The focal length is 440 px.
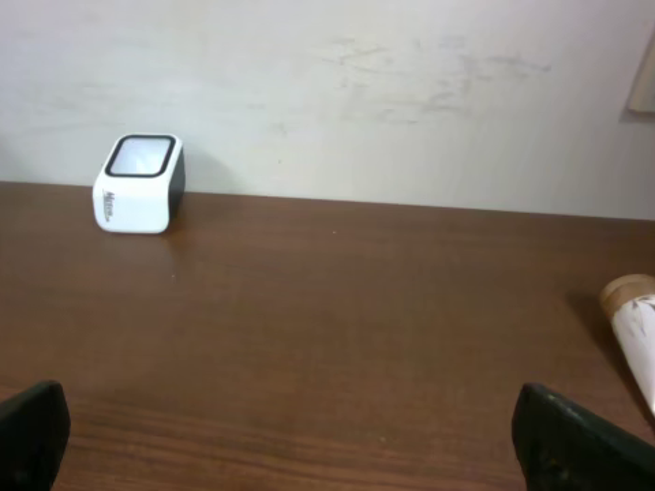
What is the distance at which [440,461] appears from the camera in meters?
0.277

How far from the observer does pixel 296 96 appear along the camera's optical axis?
548 mm

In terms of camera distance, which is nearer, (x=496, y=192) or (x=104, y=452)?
(x=104, y=452)

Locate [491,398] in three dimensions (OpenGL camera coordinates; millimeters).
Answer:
(116, -109, -325)

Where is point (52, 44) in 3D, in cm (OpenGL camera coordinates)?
(-34.7, 25.5, -52.4)

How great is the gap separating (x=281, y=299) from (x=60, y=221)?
0.317 metres

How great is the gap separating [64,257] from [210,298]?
18.0 centimetres

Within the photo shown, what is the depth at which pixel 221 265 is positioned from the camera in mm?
456

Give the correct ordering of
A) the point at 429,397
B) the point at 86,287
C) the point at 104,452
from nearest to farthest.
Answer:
the point at 104,452, the point at 429,397, the point at 86,287

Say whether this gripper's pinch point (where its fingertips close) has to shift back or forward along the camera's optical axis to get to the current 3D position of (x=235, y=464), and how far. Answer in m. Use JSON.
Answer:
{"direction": "forward", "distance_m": 0.168}

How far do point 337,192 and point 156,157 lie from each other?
0.243 m

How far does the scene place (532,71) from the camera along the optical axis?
528mm

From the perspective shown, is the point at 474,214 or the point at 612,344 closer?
the point at 612,344

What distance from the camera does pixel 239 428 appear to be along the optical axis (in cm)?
28.4

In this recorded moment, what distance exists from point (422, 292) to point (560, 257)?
0.187 m

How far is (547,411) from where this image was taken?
0.283ft

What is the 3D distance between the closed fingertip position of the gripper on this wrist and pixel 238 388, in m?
0.236

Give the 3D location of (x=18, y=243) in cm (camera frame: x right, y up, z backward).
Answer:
(-34.8, 0.2, -46.5)

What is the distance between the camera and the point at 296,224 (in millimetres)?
551

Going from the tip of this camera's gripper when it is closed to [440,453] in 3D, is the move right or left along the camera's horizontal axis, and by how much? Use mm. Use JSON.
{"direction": "right", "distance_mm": 79}

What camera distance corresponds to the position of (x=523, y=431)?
0.311 feet

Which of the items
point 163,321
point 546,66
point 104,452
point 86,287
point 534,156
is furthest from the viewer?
point 534,156

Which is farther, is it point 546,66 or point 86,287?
point 546,66

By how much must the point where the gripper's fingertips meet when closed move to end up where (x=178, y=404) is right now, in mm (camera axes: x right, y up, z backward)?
(-94, -75, -203)

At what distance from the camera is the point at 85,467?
25.0 centimetres

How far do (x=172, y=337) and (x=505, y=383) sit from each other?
0.260 meters

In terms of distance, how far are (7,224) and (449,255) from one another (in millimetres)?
525
